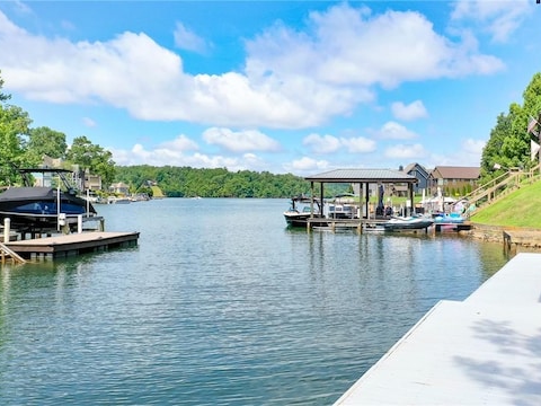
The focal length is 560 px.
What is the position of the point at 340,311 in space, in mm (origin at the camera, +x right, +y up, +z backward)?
(1783, -2749, -13998)

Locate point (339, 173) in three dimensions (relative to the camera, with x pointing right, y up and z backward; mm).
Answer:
(5842, 2514, -46607)

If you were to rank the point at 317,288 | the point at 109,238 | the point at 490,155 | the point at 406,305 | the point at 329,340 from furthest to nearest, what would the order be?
the point at 490,155, the point at 109,238, the point at 317,288, the point at 406,305, the point at 329,340

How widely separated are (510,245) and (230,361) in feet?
73.4

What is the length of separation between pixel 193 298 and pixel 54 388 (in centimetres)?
756

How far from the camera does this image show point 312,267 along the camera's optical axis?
906 inches

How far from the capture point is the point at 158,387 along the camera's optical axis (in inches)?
349

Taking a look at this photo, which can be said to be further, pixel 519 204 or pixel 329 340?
pixel 519 204

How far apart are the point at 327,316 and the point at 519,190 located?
106ft

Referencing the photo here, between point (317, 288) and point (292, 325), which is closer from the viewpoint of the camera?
point (292, 325)

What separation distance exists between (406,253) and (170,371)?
2078 cm

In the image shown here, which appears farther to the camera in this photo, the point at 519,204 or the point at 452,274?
the point at 519,204

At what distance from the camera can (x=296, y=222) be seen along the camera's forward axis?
4813 cm

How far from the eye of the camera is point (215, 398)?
8302mm

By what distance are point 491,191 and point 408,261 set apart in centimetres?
2218

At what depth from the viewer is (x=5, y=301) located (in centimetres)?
1599

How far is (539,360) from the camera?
6535 millimetres

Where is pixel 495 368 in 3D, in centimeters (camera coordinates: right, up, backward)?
(259, -190, -629)

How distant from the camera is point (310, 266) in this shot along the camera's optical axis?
76.6 feet

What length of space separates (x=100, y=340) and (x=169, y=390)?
141 inches

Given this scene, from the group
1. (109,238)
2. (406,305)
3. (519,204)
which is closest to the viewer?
(406,305)

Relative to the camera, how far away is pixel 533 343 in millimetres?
7245

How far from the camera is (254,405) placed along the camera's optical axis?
26.0 ft
